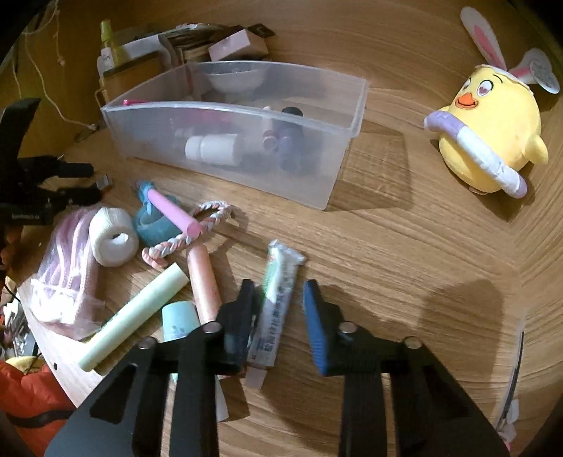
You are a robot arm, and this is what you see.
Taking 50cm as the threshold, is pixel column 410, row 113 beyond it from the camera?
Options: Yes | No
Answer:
No
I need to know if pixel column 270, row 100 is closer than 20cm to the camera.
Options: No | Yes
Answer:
No
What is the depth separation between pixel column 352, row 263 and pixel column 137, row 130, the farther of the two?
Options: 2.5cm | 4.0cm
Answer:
2.5cm
